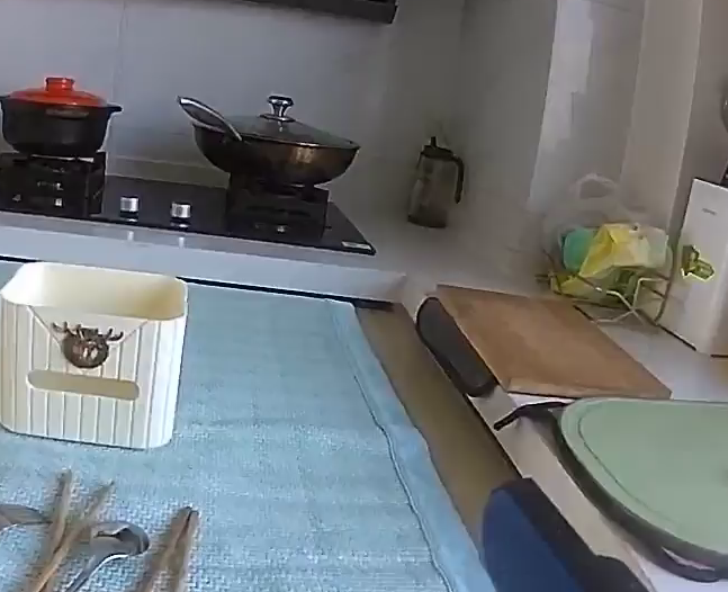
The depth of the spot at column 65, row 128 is 113.8 centimeters.
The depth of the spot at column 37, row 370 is 53.1 centimeters.
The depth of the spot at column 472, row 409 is 80.8 centimeters.
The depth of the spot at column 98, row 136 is 120.9 centimeters.
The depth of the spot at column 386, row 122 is 158.6 centimeters.
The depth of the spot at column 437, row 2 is 152.9 centimeters.
